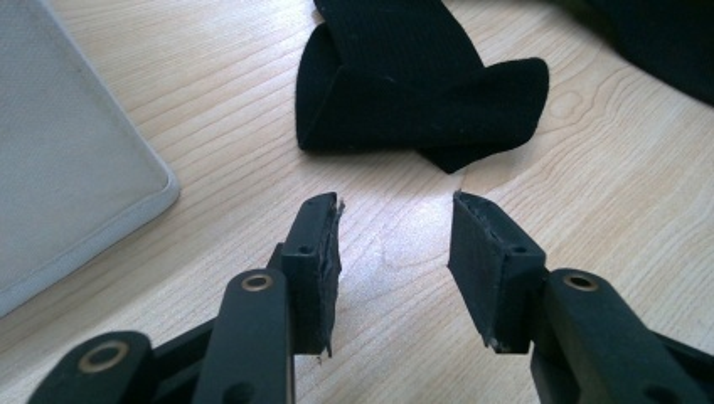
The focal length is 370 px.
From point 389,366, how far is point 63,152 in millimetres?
117

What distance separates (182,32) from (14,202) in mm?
137

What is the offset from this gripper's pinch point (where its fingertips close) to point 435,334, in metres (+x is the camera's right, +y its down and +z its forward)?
(0.017, 0.038, 0.013)

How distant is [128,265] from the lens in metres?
0.133

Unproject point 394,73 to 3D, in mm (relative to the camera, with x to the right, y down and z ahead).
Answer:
(19, -65, 183)

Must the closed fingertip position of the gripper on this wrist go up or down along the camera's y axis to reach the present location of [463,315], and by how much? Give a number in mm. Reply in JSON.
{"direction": "down", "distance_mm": 33}

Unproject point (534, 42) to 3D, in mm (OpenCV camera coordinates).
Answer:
(103, -93, 211)

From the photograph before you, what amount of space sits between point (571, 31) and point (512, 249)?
20.9cm

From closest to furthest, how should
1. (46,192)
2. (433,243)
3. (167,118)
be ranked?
1. (46,192)
2. (433,243)
3. (167,118)

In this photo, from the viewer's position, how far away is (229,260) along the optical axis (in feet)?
0.448

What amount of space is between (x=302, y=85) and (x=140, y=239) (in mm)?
99

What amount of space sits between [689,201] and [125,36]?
0.949 feet

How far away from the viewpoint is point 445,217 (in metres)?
0.150

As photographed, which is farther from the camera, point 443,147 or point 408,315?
point 443,147

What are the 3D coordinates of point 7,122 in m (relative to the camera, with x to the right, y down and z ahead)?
(-0.084, -0.019, 0.087)

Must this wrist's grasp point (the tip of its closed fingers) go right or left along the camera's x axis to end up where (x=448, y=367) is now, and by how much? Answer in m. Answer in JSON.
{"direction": "right", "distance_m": 0.021}

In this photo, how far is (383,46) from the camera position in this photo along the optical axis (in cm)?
19.3

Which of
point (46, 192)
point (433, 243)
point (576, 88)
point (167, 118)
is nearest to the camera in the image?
point (46, 192)

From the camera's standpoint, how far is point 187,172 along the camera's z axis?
0.155 metres

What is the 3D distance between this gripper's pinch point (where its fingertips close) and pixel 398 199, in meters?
0.042

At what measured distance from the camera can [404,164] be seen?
0.163 metres

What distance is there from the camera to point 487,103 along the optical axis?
0.168 metres

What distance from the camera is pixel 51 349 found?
11.8 centimetres

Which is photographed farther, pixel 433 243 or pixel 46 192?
pixel 433 243

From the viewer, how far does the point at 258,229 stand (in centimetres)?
14.3

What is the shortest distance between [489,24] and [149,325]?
9.11 inches
